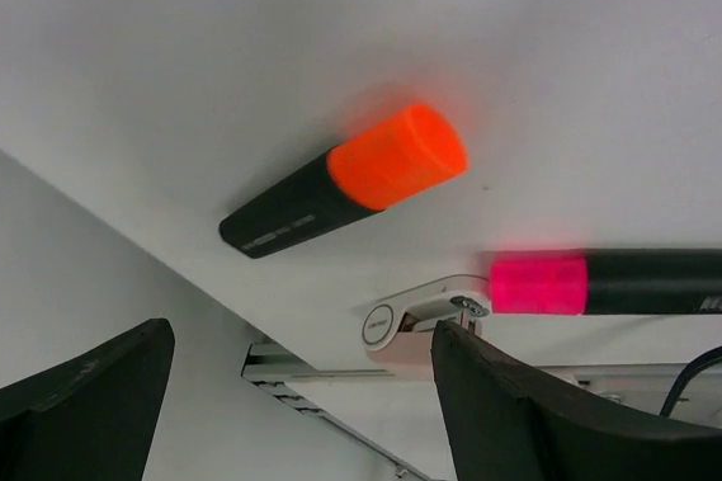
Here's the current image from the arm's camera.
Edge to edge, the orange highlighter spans 1.0in.
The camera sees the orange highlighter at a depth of 5.2in.
